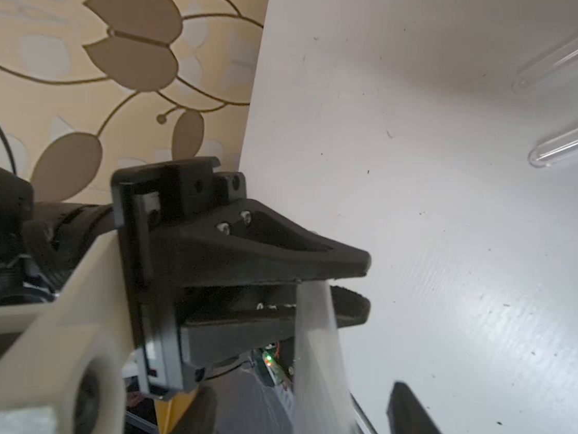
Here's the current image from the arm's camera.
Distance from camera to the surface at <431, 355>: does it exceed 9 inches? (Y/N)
Y.

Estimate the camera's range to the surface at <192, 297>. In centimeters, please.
Approximately 16.9 centimeters.

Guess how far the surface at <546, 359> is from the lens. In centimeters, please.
Approximately 21.9 centimeters.

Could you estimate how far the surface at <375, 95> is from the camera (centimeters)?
Approximately 33.3 centimeters.

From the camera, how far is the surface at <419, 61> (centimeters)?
Approximately 28.9 centimeters.

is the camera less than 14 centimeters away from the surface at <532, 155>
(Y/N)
N.

